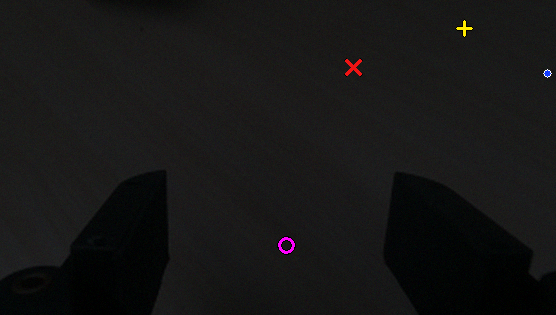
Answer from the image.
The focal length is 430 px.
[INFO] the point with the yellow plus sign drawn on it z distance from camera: 188 mm
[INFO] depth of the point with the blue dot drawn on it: 173 mm
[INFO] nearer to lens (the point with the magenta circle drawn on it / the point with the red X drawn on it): the point with the magenta circle drawn on it
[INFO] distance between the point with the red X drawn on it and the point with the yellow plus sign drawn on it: 52 mm
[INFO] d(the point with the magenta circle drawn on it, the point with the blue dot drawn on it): 122 mm
